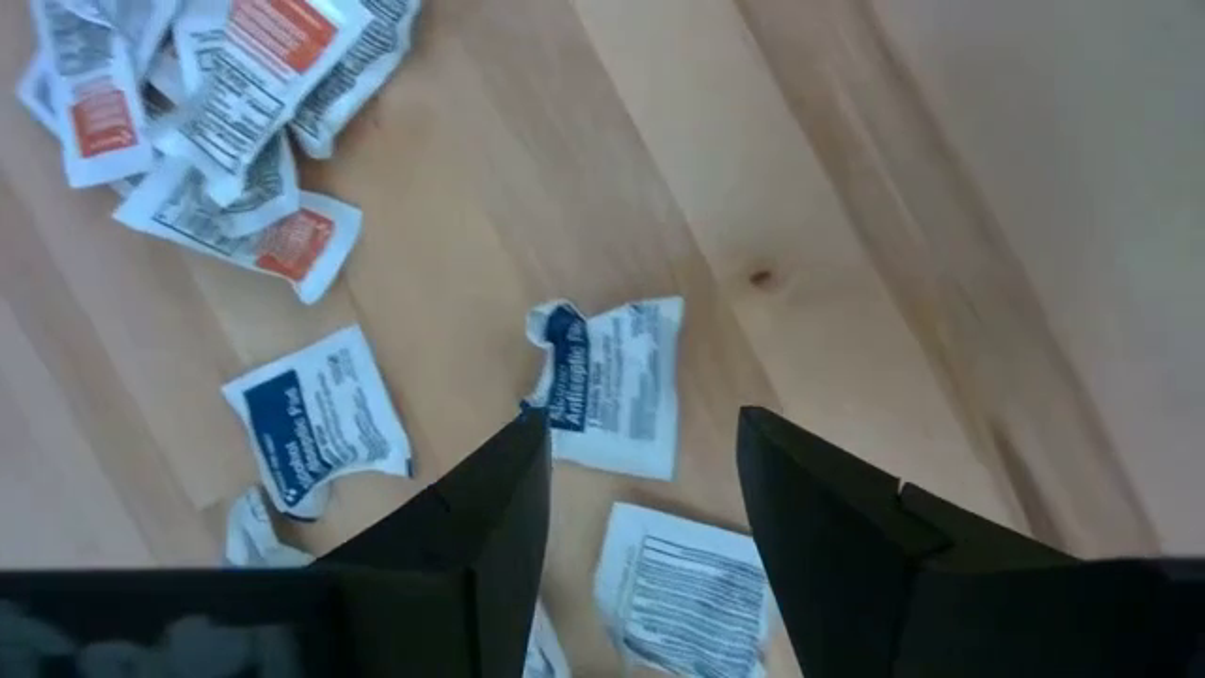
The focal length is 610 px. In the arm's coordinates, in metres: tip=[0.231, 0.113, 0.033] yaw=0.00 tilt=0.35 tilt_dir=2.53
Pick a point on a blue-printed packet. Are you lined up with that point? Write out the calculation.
Blue-printed packet: at (612, 388)
Where the gripper would land: (693, 382)
Gap right in the image ≈ -0.019 m
Gap up in the image ≈ -0.002 m
Image right, in the arm's axes = (cos(yaw), sin(yaw)) = (cos(0.00), sin(0.00)) = (1.000, 0.000)
Image up, in the arm's axes = (-sin(yaw), cos(yaw)) = (0.000, 1.000)
Move = gap right * image right + gap up * image up = -0.019 * (1.000, 0.000) + (-0.002) * (0.000, 1.000) = (-0.019, -0.002) m
Target = tip + move = (0.231, 0.113) + (-0.019, -0.002) = (0.212, 0.111) m
Distance to move = sqrt((-0.019)^2 + (-0.002)^2) = 0.019 m
Lined up (within 0.02 m)? 0.019 < 0.02, so yes
